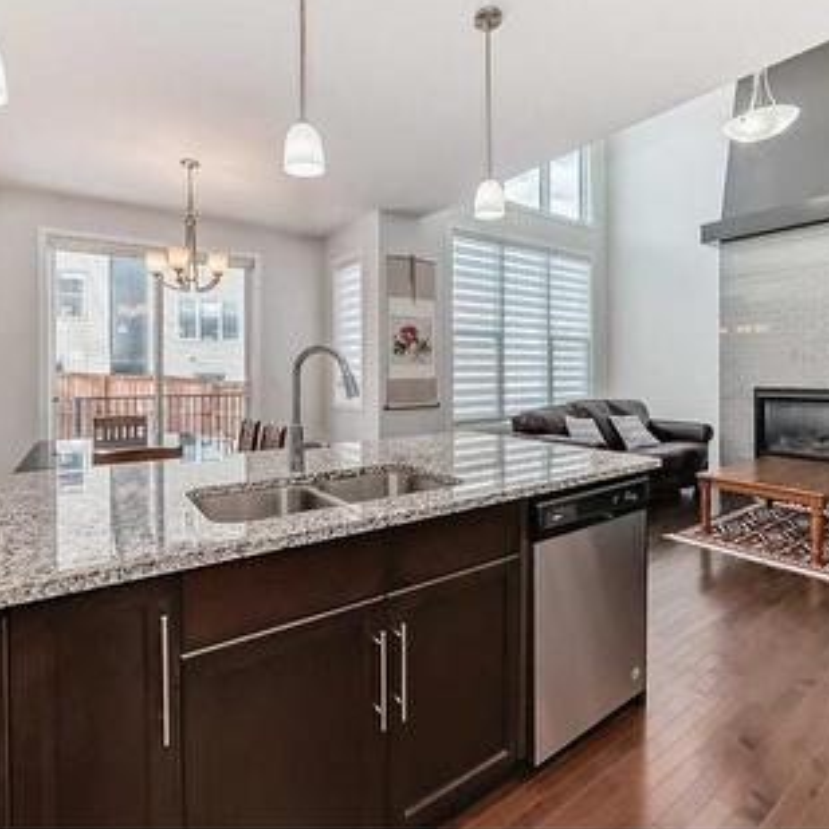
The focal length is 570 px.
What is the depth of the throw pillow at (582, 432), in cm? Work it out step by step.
Edge pixels: (564, 416), (606, 443)
Real span ~ 45.0 cm
Span in the image = sqrt((606 - 564)**2 + (443 - 416)**2) = 50 px
Distance from the camera = focal length * real span / span in the image = 570 * 45.0 / 50 = 513.0 cm
